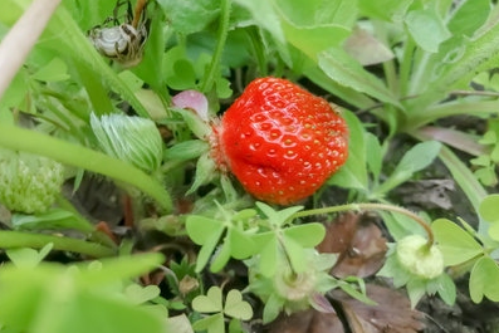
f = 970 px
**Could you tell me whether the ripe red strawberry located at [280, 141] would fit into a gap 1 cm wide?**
no

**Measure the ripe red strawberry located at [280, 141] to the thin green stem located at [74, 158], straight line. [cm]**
about 4.7 cm

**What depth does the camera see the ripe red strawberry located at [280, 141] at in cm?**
about 20.4 cm

